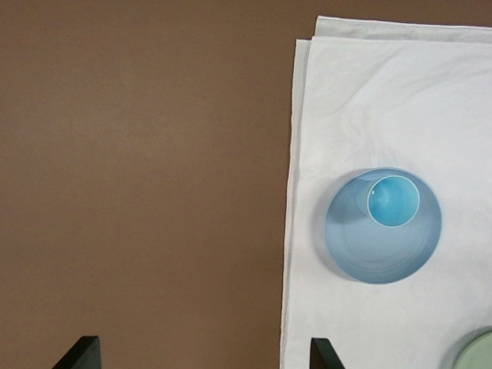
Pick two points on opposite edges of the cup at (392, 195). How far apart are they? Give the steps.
Real span ≈ 8.1 cm
Edges: (375, 220), (406, 177)
Span in the image = √((406 − 375)² + (220 − 177)²) = 53 px
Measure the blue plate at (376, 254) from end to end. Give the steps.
Real span ≈ 19.5 cm
Edges: (325, 225), (440, 225)
Span in the image = 440 − 325 = 115 px
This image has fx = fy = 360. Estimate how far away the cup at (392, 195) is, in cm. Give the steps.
Distance from the camera = focal length × real span / span in the image = 360 × 8.1 / 53 = 55.0 cm
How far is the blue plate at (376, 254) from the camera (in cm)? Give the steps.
Distance from the camera = focal length × real span / span in the image = 360 × 19.5 / 115 = 61.0 cm
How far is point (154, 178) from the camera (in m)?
0.61
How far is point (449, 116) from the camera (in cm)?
58.3
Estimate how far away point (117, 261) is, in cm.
64.1
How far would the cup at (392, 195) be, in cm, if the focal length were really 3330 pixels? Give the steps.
Distance from the camera = focal length × real span / span in the image = 3330 × 8.1 / 53 = 508.9 cm
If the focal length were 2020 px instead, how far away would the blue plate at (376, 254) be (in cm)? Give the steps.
Distance from the camera = focal length × real span / span in the image = 2020 × 19.5 / 115 = 342.5 cm
